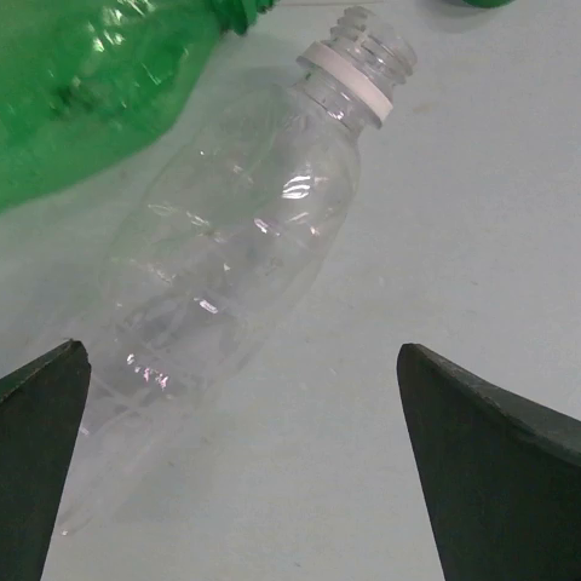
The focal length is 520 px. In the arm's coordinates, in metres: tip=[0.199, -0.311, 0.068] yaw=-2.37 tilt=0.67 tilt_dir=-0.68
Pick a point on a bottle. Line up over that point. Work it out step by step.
Bottle: pixel (220, 245)
Where the gripper would land: (258, 304)
Offset right in the image ~ -0.014 m
Offset up in the image ~ 0.024 m
Image right, in the arm's axes = (cos(yaw), sin(yaw)) = (cos(-2.37), sin(-2.37)) = (-0.717, -0.697)
Image up, in the arm's axes = (-sin(yaw), cos(yaw)) = (0.697, -0.717)
Move = offset right * image right + offset up * image up = -0.014 * (-0.717, -0.697) + 0.024 * (0.697, -0.717) = (0.027, -0.007) m
New position = tip + move = (0.199, -0.311) + (0.027, -0.007) = (0.226, -0.318) m
Distance to move = sqrt(0.027**2 + (-0.007)**2) = 0.028 m
Already lined up (within 0.02 m)? 0.028 >= 0.02, so no
